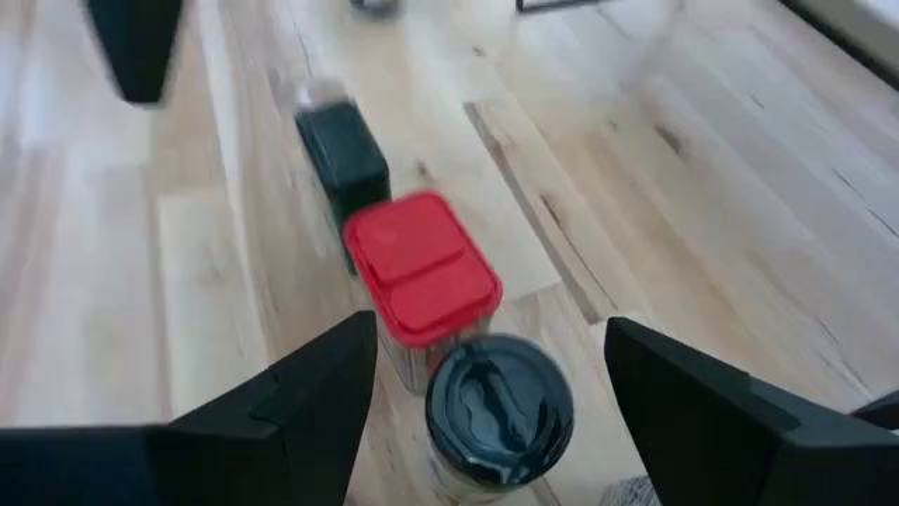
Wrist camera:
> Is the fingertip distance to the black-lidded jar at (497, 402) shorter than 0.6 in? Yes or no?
no
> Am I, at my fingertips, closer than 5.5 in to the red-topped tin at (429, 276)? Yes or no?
yes
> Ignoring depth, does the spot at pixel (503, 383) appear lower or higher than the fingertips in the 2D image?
lower
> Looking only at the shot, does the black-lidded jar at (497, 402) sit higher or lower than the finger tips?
lower
